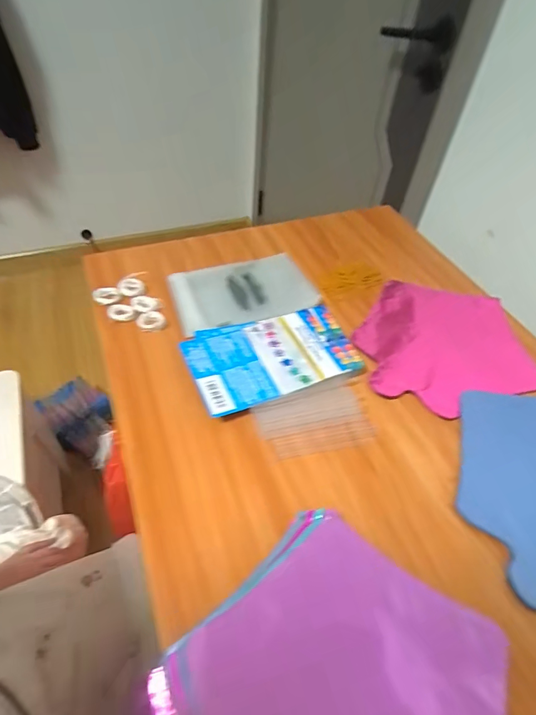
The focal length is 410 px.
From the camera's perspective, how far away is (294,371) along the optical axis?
1.592 feet

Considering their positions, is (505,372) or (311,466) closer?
(311,466)

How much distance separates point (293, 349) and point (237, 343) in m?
0.07

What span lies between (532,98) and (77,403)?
1.39m

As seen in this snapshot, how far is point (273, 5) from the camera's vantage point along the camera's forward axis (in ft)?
4.61

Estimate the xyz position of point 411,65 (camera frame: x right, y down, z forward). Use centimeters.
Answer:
(31.0, -63.3, 88.1)

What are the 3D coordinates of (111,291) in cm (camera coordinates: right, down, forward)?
(-21.7, -9.1, 56.2)

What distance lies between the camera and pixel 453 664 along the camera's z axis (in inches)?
12.16

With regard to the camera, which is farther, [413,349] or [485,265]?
[485,265]

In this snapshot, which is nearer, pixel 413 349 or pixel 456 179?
pixel 413 349

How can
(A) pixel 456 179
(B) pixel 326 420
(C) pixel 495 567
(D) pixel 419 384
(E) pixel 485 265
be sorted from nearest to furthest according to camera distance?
(C) pixel 495 567 < (B) pixel 326 420 < (D) pixel 419 384 < (A) pixel 456 179 < (E) pixel 485 265

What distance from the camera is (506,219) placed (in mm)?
1007

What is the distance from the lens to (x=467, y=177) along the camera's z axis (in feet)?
3.01

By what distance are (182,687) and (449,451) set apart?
0.33m

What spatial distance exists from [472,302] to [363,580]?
0.42 metres

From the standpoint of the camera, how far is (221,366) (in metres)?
0.48

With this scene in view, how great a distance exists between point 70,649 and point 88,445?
766 mm

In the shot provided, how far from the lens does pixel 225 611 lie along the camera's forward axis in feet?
1.08

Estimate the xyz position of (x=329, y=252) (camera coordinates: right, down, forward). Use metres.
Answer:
(0.111, -0.188, 0.725)

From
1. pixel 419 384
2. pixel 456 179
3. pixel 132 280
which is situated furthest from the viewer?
pixel 456 179

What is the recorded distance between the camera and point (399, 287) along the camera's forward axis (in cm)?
61.7

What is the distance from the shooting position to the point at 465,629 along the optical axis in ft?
1.05

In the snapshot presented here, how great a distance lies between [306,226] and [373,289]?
0.19 m
